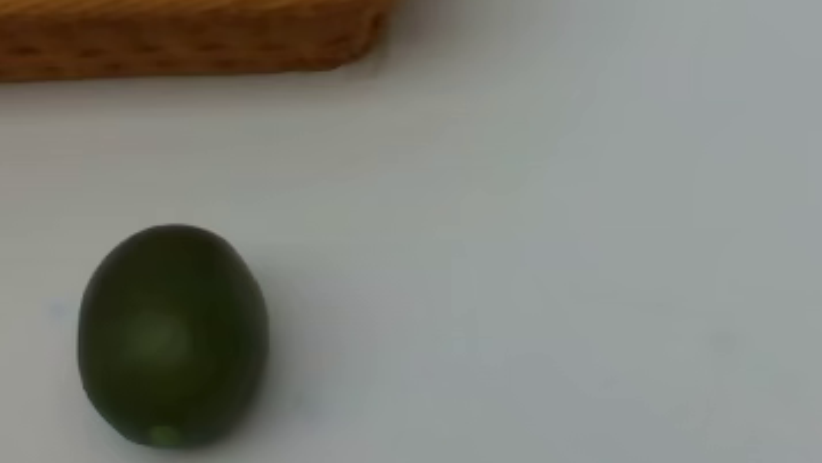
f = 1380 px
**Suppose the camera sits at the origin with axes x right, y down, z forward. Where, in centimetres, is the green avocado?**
(-8.1, 4.6, 40.9)

